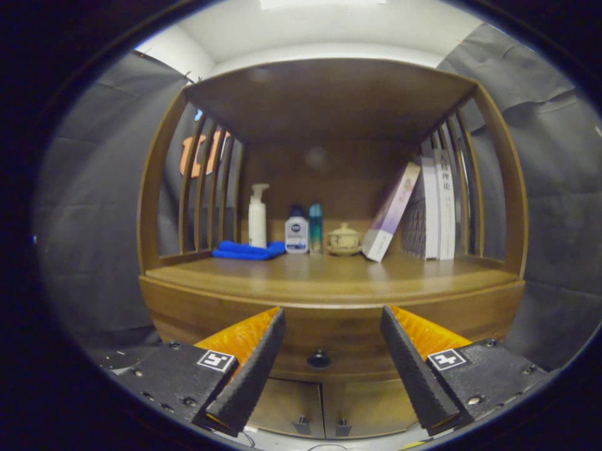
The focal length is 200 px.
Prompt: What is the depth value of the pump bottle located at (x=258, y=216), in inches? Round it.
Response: about 19in

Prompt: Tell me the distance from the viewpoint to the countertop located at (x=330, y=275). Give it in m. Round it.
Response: about 0.29m

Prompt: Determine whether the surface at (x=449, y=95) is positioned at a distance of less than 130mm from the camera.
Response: no

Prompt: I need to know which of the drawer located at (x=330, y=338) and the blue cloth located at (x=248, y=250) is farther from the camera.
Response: the blue cloth

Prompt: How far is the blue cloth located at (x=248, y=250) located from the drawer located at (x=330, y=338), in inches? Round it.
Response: about 12in

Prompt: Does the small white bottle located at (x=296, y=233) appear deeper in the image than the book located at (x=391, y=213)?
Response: yes

